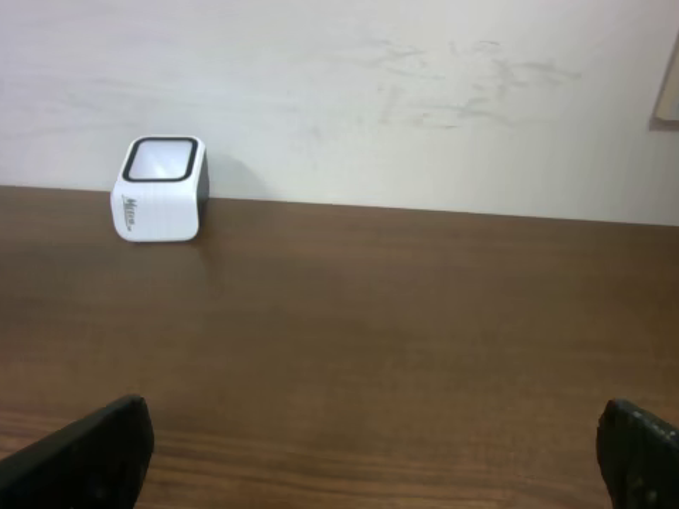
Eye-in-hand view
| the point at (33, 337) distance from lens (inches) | 15.3 |
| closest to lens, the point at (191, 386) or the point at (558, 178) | point at (191, 386) |
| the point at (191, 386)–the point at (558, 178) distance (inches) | 19.7 |
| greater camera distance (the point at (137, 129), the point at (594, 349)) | point at (137, 129) |
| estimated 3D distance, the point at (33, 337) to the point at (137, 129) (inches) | 12.9 |
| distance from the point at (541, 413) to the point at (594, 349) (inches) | 3.9 |
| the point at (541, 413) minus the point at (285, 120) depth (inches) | -10.9 |
